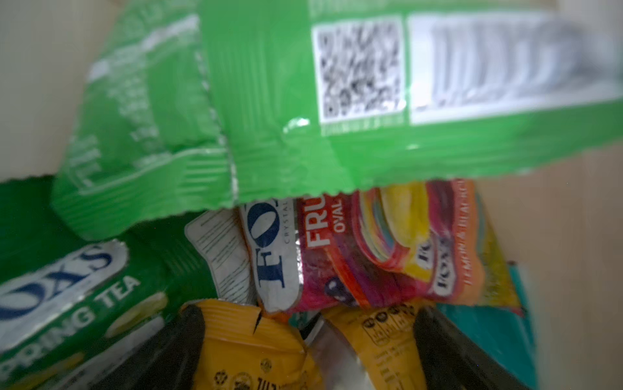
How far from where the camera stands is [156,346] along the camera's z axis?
2.78 inches

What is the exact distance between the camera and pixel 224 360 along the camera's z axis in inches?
3.46

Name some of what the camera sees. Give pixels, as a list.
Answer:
- mustard packet (236, 345)

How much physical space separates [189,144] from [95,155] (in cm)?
2.7

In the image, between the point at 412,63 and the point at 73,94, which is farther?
the point at 73,94

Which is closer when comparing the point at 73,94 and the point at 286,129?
the point at 286,129

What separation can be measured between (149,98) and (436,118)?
67mm

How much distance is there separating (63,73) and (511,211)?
31.7cm

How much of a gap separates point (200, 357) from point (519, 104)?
0.126 meters

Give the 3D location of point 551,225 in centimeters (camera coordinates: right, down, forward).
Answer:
(17.6, 2.1, 15.8)

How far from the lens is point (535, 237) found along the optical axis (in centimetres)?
15.9

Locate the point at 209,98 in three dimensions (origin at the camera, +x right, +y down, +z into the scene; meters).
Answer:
(-0.023, -0.020, 0.049)

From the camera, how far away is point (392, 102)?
4.8 cm

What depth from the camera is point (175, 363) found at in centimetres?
7.5

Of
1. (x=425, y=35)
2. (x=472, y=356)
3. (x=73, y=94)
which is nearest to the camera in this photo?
(x=425, y=35)

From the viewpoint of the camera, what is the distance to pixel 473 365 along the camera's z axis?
0.208ft

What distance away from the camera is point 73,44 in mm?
139

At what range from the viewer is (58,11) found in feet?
0.450
